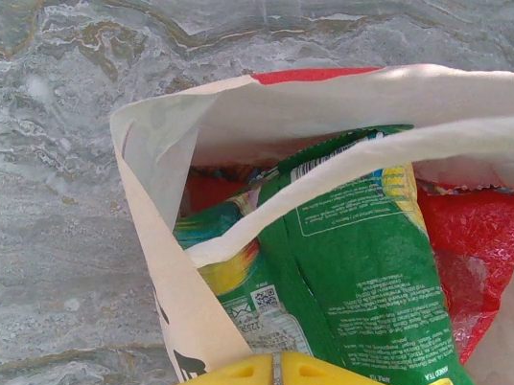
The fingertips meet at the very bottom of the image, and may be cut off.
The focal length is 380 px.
tool tip to the green packet seen at (360, 278) along axis	2.0 inches.
lateral move to align with the green packet seen at (360, 278)	Right by 1.3 inches.
